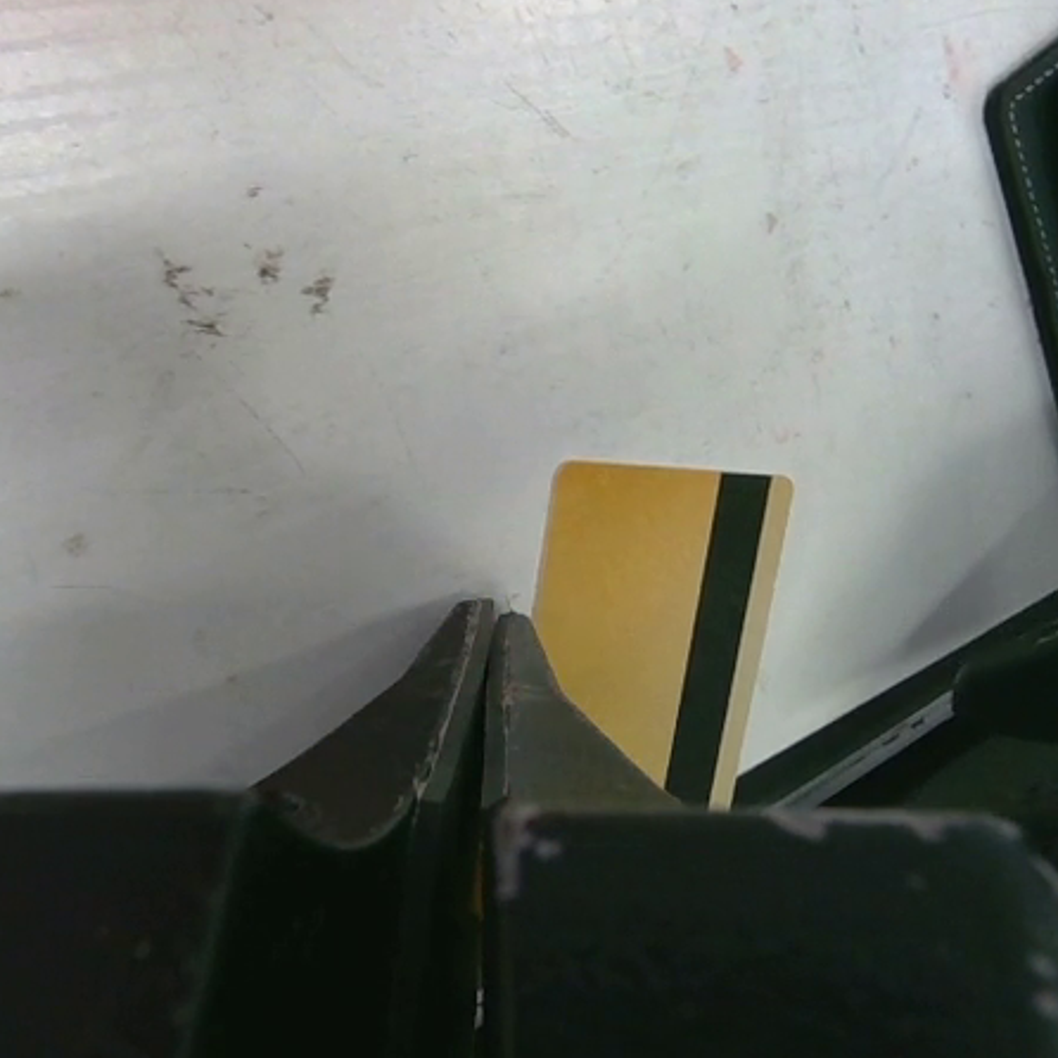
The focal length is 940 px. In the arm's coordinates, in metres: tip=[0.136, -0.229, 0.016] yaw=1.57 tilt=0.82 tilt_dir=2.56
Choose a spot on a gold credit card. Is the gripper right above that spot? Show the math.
Gold credit card: at (658, 570)
Going straight down, the gripper lands at: (480, 622)
Error right in the picture ≈ 0.036 m
Error up in the picture ≈ 0.004 m
Picture right, in the arm's axes = (cos(yaw), sin(yaw)) = (cos(1.57), sin(1.57)) = (0.001, 1.000)
Picture up, in the arm's axes = (-sin(yaw), cos(yaw)) = (-1.000, 0.001)
Move = error right × picture right + error up × picture up = 0.036 × (0.001, 1.000) + 0.004 × (-1.000, 0.001) = (-0.004, 0.036) m
Target = tip + move = (0.136, -0.229) + (-0.004, 0.036) = (0.132, -0.193) m
Distance to move = √((-0.004)² + 0.036²) = 0.036 m
Lined up (within 0.02 m)? 0.036 ≥ 0.02, so no
